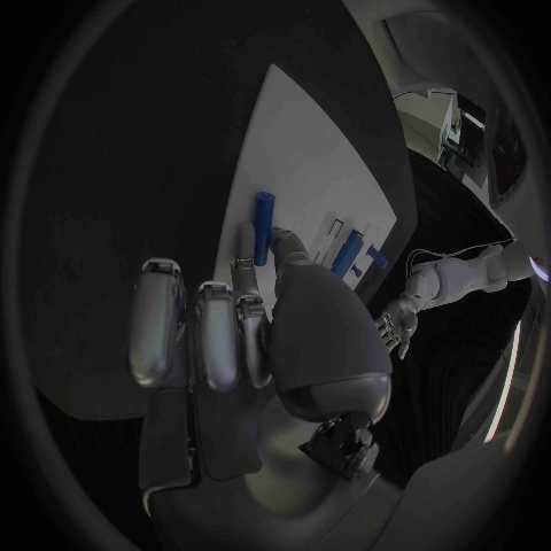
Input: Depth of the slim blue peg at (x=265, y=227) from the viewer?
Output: 4.9 in
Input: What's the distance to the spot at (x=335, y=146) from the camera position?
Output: 5.0 in
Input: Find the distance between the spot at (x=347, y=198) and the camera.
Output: 7.0 in
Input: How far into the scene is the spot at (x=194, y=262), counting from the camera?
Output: 4.9 in
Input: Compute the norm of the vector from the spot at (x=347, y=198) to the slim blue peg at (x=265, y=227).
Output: 4.9 in
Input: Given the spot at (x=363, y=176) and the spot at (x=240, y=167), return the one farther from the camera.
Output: the spot at (x=363, y=176)
